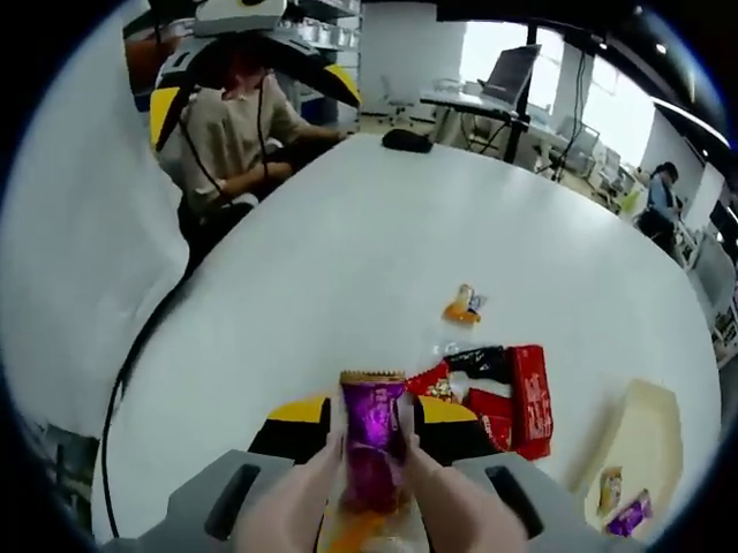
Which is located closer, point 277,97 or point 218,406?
point 218,406

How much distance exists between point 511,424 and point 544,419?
0.97 inches

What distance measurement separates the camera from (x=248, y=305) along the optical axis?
17.8 centimetres

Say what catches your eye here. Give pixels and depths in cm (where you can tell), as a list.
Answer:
- purple snack packet (373, 432): 11.3 cm
- black mouse (406, 139): 40.1 cm
- tray (644, 444)
- red packets (528, 398): 12.2 cm

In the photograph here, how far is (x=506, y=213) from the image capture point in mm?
283

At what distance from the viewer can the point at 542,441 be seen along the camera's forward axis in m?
0.103

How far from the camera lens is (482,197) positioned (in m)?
0.304

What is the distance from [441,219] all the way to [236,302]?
22.3 cm

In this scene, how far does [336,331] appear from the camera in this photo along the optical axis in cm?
16.8

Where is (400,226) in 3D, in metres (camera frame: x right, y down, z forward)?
(0.029, -0.061, 0.248)

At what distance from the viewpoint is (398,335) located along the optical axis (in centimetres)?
16.7

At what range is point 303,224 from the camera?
0.812 ft

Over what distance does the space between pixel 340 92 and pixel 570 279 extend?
0.297 metres

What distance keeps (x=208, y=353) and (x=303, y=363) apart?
79 mm

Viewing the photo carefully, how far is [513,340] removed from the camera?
164 mm

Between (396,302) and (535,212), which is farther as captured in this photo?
(535,212)

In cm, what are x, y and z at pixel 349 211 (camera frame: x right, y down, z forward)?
(-2.6, -8.3, 26.3)

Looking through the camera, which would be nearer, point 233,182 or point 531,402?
point 531,402
